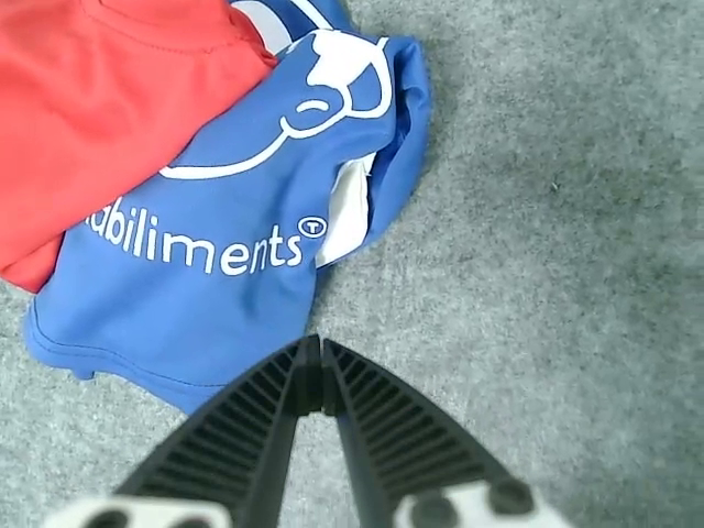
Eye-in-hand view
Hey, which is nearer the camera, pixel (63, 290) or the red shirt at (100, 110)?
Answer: the red shirt at (100, 110)
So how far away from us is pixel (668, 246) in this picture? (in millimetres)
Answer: 239 millimetres
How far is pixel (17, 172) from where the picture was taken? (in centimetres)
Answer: 23 centimetres
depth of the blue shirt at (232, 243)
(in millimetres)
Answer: 197 millimetres
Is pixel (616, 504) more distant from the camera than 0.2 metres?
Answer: yep
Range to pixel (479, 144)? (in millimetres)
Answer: 248 millimetres
